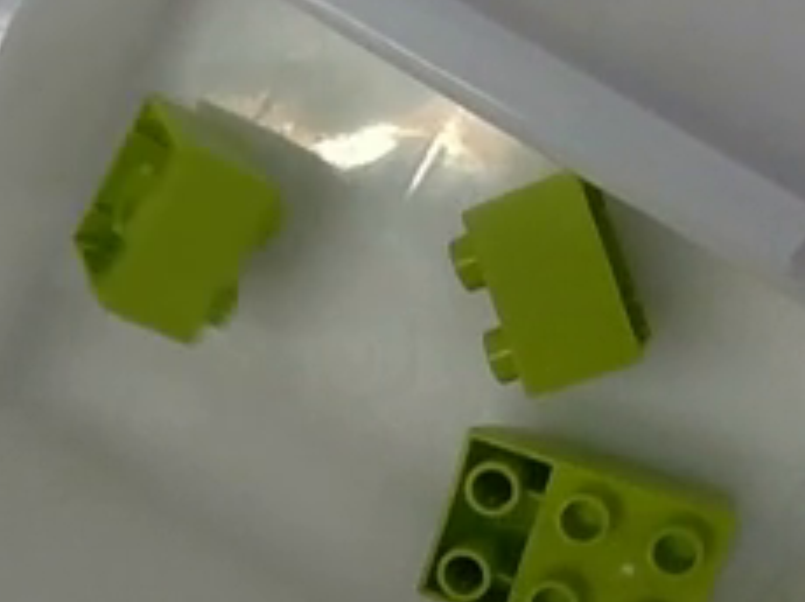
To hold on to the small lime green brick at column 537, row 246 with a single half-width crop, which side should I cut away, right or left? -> left
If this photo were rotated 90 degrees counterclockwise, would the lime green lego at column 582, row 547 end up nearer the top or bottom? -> top
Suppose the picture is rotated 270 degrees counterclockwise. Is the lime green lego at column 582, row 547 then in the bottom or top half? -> bottom
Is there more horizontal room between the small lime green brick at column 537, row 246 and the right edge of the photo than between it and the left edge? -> no
